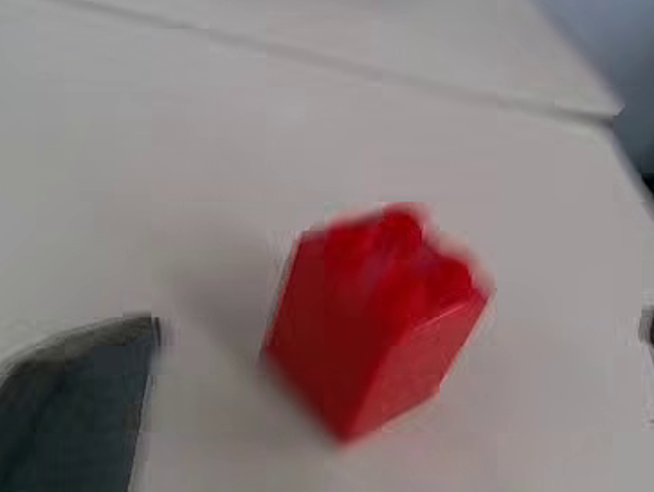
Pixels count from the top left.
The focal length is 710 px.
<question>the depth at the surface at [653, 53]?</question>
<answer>About 84.4cm from the camera.</answer>
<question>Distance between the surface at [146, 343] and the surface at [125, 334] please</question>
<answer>They're about 0.7cm apart.</answer>
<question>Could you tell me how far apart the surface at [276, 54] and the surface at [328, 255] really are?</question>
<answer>19.1cm or so.</answer>
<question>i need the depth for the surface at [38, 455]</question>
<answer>Around 6.5cm.</answer>
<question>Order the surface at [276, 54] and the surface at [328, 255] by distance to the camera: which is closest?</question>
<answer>The closer one is the surface at [328, 255].</answer>
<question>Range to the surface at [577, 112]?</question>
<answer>The surface at [577, 112] sits about 37.1cm away.</answer>
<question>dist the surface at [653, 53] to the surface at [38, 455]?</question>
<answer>Roughly 92.1cm.</answer>
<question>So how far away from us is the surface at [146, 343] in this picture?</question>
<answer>About 9.8cm from the camera.</answer>
